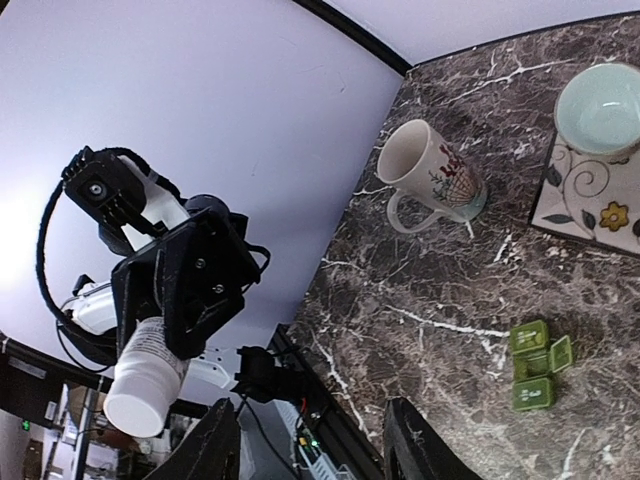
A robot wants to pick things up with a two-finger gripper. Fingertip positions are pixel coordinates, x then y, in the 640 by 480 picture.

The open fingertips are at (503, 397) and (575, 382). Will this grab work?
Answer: Yes

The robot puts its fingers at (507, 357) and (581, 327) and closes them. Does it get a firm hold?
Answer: Yes

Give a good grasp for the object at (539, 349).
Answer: [[509, 372], [588, 352]]

